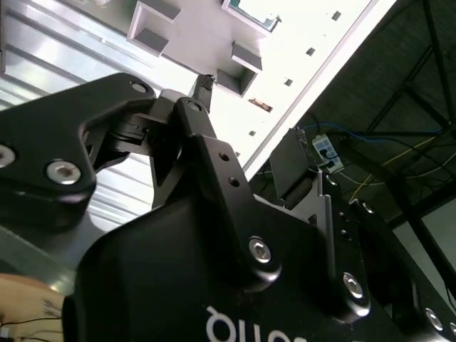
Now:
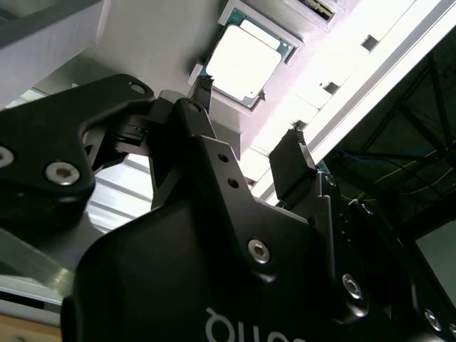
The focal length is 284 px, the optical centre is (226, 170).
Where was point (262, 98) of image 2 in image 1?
[277, 21]
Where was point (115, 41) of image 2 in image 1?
out of view
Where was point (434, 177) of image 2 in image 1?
[441, 159]
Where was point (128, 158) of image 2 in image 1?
[165, 87]
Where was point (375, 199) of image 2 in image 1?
[383, 182]
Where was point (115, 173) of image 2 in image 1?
hidden
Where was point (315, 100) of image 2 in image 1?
[320, 27]
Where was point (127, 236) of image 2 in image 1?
on the gripper
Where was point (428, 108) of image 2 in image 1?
[433, 89]
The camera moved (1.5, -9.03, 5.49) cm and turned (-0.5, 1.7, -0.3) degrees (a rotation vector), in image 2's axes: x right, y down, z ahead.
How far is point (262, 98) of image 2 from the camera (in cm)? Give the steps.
In image 1: (277, 21)
Lens distortion: small
Corrected for the turn = (277, 21) rotated by (0.5, -1.7, 0.3) degrees = (269, 19)
Disparity in y = 19 - 98 = -79 px
Pixels from centre = 19 - 170 = -151 px
Depth = (focal length · move down - pixels from centre · move ahead) / disparity = (284 · (-9.03) - (-151) · 5.49) / (-79) = (-2564.52 - (-828.99)) / (-79) = -1735.53 / (-79) = 22.0 cm
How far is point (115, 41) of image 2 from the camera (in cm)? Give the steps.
In image 1: out of view, so can't triangulate
Depth ≈ 20.0 cm
